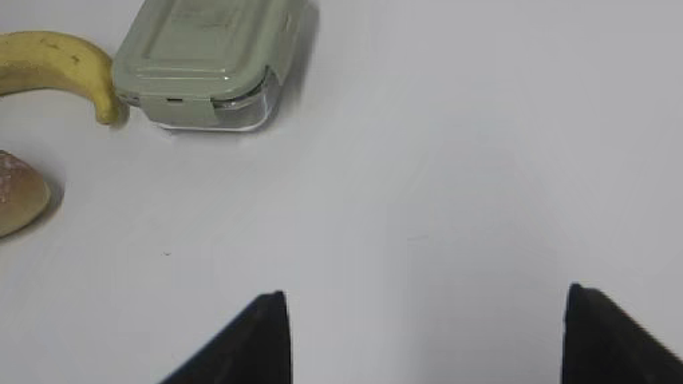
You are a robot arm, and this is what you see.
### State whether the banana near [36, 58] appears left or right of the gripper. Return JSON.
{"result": "left"}

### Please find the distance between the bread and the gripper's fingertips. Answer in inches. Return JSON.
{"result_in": 14.1}

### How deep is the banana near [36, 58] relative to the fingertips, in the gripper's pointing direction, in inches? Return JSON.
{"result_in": 14.0}

